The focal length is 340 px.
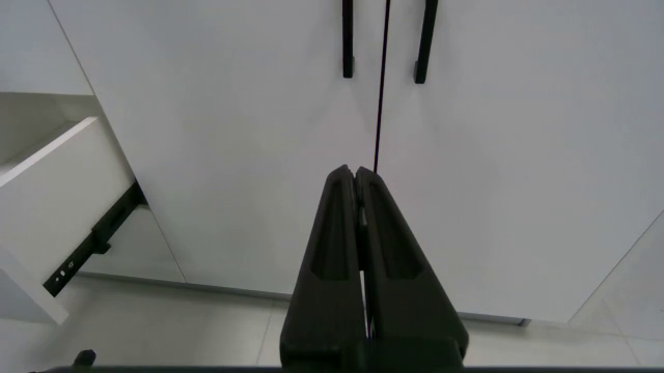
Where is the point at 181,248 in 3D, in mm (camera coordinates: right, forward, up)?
(-280, 634, -114)

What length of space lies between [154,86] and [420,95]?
12.76 inches

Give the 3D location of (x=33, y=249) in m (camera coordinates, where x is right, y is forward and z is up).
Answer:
(-0.360, 0.409, -0.075)

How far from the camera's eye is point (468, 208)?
0.47 metres

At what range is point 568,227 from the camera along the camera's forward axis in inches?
18.21

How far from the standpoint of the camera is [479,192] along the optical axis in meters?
0.45

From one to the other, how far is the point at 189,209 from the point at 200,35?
0.956 feet

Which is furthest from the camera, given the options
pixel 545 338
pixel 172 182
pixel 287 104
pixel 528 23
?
pixel 545 338

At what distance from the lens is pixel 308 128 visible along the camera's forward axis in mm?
422

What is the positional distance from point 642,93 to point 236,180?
0.49 metres

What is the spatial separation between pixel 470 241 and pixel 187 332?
0.62m

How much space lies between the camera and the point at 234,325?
29.27 inches

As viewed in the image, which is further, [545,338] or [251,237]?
[545,338]

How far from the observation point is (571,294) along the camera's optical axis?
554 mm

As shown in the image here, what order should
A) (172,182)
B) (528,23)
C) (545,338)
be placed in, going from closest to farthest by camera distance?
(528,23)
(172,182)
(545,338)

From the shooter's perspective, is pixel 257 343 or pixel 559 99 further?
pixel 257 343

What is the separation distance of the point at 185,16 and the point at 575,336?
893 millimetres

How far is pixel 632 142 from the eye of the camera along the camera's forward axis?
37.4 cm

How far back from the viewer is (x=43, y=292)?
407 millimetres

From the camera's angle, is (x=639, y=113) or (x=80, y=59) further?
(x=80, y=59)

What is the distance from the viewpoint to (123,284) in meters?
0.83

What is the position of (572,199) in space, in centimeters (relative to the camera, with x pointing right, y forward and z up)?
(30.8, 43.3, -1.6)

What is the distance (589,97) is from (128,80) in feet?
1.74
